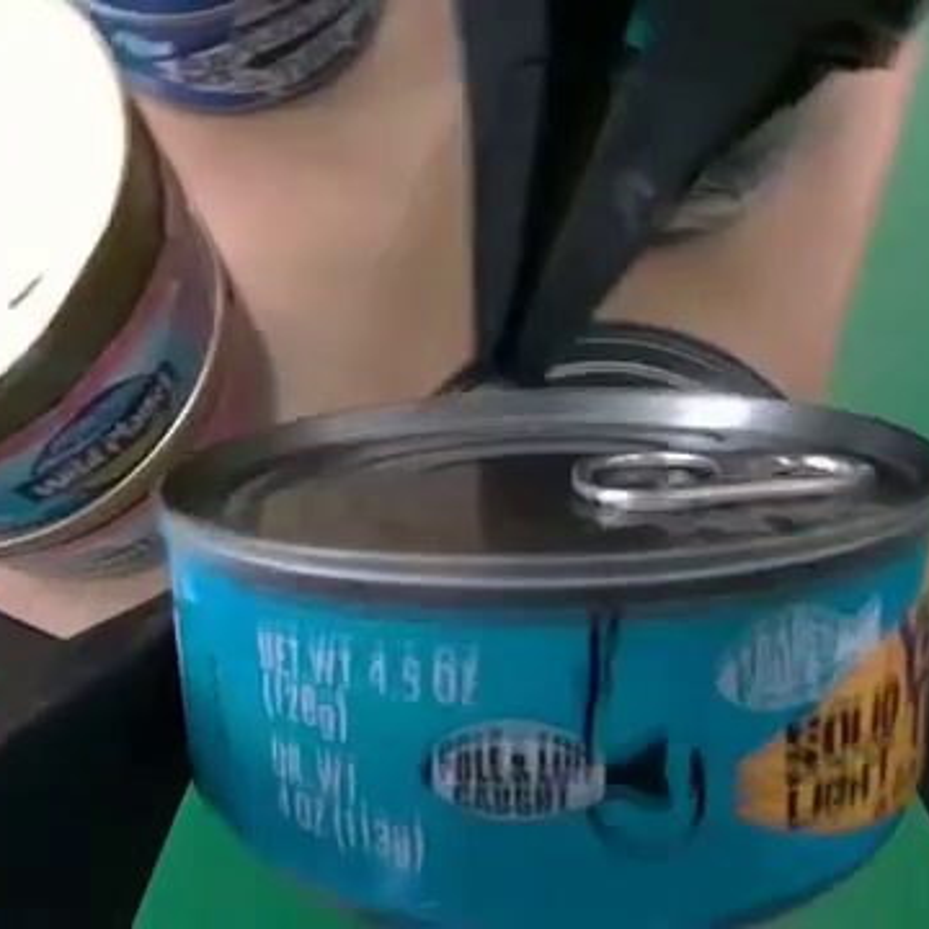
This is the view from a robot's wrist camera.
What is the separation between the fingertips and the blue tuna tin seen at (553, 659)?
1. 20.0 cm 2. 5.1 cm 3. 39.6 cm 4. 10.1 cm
2
